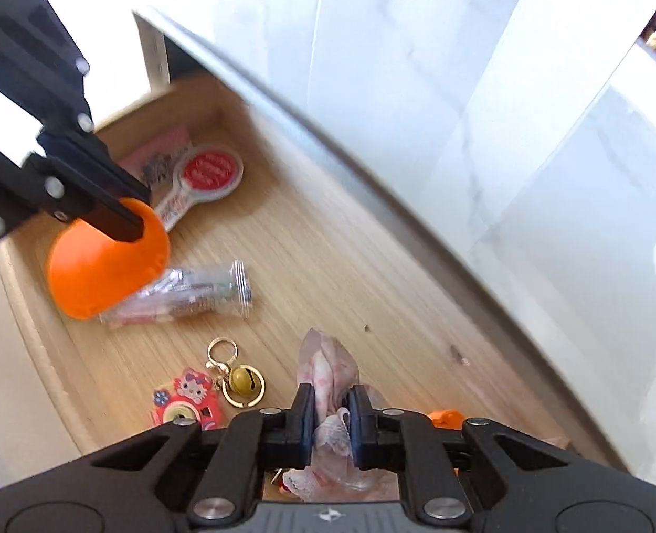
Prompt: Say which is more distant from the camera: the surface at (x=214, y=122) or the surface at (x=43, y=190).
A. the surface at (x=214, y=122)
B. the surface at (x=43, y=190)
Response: A

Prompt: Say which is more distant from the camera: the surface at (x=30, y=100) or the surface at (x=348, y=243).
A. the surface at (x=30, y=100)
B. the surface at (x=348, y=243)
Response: B

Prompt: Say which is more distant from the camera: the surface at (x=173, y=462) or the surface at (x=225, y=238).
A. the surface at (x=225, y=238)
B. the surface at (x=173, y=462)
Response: A

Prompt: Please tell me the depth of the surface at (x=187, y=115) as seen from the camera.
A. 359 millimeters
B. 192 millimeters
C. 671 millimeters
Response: A

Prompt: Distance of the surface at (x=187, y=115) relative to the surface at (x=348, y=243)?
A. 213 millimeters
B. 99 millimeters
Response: A

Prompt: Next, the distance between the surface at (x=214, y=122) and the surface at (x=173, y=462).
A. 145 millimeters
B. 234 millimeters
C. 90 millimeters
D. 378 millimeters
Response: D

